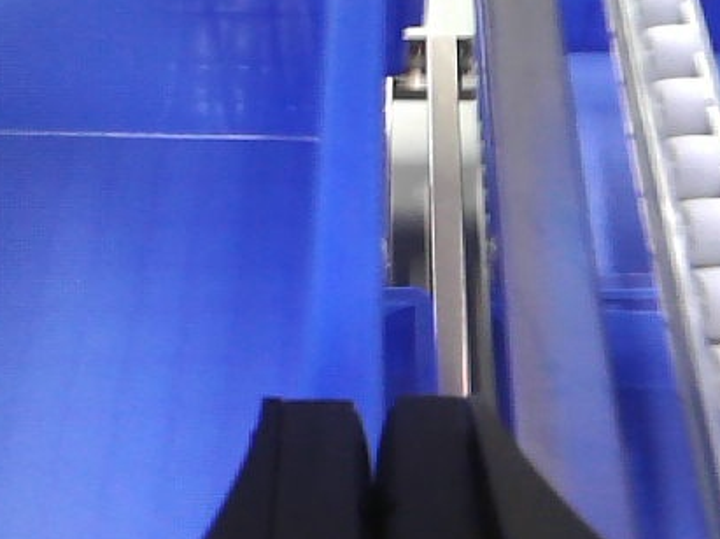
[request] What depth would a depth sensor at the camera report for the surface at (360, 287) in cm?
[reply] 20.5 cm.
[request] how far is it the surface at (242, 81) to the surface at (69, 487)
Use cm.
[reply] 17.4 cm.
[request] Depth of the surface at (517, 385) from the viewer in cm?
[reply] 30.8 cm.
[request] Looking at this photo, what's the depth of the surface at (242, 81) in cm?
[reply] 36.8 cm.
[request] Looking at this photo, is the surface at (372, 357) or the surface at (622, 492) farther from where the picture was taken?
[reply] The surface at (622, 492).
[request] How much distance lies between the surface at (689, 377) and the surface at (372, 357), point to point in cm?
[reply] 21.0 cm.
